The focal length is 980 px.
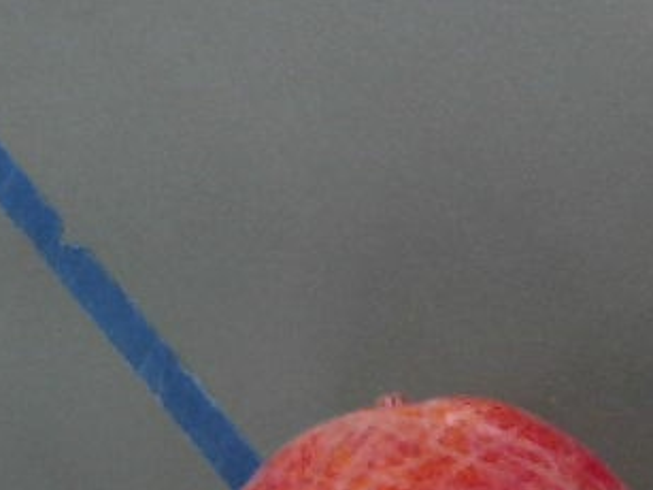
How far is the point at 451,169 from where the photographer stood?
0.653 feet

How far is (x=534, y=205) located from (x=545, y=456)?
0.196 ft

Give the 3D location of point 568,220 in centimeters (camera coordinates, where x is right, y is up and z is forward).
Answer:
(4.8, 0.5, 19.1)

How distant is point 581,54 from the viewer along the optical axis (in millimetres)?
191

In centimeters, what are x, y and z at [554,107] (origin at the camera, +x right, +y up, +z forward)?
(4.5, 2.7, 19.3)

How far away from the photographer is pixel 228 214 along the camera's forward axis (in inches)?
8.46

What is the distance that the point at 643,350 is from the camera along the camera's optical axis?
186mm

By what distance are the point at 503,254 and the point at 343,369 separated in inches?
1.62

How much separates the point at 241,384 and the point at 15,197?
0.233 feet

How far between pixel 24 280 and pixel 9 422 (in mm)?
33

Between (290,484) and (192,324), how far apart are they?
0.075 meters

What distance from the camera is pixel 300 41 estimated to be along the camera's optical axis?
21.0 cm

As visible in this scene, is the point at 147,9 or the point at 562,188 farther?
the point at 147,9

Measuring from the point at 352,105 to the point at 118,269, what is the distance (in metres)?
0.065

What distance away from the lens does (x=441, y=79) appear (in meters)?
0.200

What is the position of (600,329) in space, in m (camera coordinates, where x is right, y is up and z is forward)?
(0.053, -0.016, 0.189)

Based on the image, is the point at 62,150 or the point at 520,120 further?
the point at 62,150

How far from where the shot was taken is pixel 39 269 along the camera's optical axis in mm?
230

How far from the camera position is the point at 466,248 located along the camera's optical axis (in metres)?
0.198

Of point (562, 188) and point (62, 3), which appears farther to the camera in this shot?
point (62, 3)

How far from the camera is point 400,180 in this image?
0.203m
